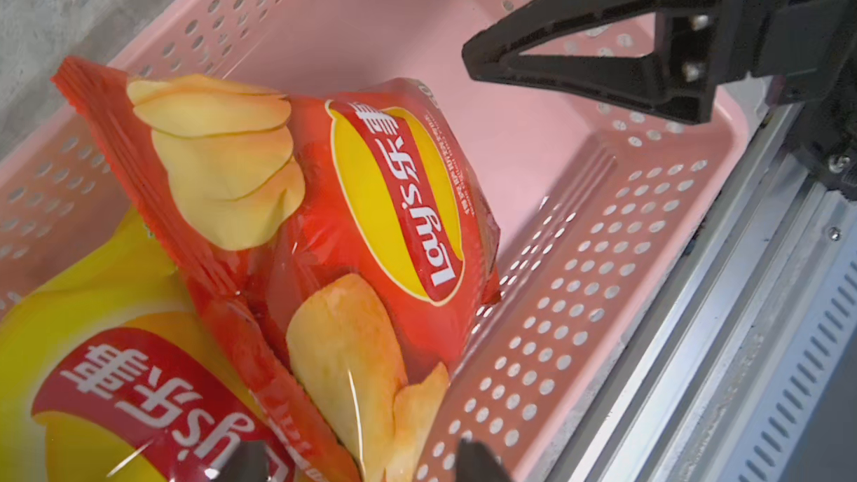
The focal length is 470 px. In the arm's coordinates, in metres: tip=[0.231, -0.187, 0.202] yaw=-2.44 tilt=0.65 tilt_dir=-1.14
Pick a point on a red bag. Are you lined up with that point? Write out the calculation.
Red bag: at (314, 209)
Spot straight below the gripper: (337, 403)
Error right in the picture: about -0.006 m
Error up in the picture: about 0.052 m
Picture right, in the arm's axes = (cos(yaw), sin(yaw)) = (cos(-2.44), sin(-2.44)) = (-0.764, -0.645)
Picture up, in the arm's axes = (-sin(yaw), cos(yaw)) = (0.645, -0.764)
Move = error right * picture right + error up * picture up = -0.006 * (-0.764, -0.645) + 0.052 * (0.645, -0.764) = (0.038, -0.036) m
Target = tip + move = (0.231, -0.187) + (0.038, -0.036) = (0.269, -0.223) m
Distance to move = sqrt(0.038^2 + (-0.036)^2) = 0.052 m
Lined up (within 0.02 m)? 0.052 >= 0.02, so no
